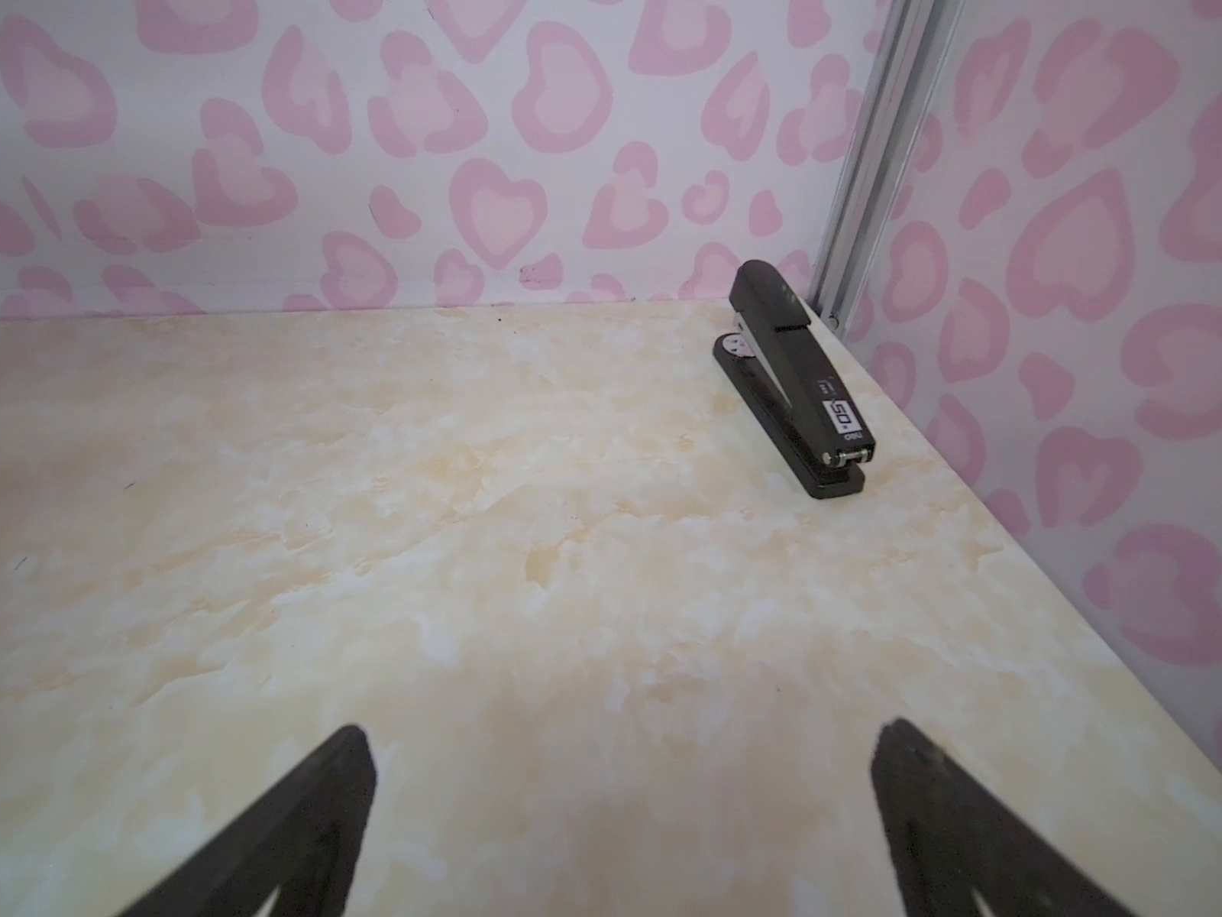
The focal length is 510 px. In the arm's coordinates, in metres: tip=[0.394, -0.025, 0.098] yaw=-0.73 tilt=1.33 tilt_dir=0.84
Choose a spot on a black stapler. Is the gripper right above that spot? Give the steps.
Black stapler: at (794, 388)
Spot straight below the gripper: (603, 888)
Error right in the picture: about 0.102 m
Error up in the picture: about 0.203 m
Picture right, in the arm's axes = (cos(yaw), sin(yaw)) = (cos(-0.73), sin(-0.73)) = (0.745, -0.667)
Picture up, in the arm's axes = (-sin(yaw), cos(yaw)) = (0.667, 0.745)
Move = error right * picture right + error up * picture up = 0.102 * (0.745, -0.667) + 0.203 * (0.667, 0.745) = (0.211, 0.083) m
New position = tip + move = (0.394, -0.025) + (0.211, 0.083) = (0.605, 0.058) m
Distance to move = sqrt(0.211^2 + 0.083^2) = 0.227 m
Lined up (within 0.02 m)? 0.227 >= 0.02, so no
